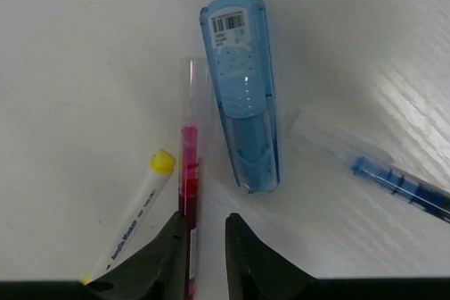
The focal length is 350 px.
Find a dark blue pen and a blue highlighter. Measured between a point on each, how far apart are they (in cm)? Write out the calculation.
Dark blue pen: pixel (420, 196), depth: about 14.3 cm
Blue highlighter: pixel (243, 94), depth: about 14.7 cm
Difference across the image: about 8.4 cm
Depth difference = 14.7 - 14.3 = 0.4 cm
Straight-line distance = sqrt(difference across the image^2 + depth difference^2) = sqrt(8.4^2 + 0.4^2) = 8.4 cm
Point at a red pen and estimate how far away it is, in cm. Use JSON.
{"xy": [188, 165], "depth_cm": 17.1}
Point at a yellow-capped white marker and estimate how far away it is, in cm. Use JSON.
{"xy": [135, 214], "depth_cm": 19.2}
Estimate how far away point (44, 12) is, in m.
0.18
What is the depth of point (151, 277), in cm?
8.2
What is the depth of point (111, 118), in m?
0.18
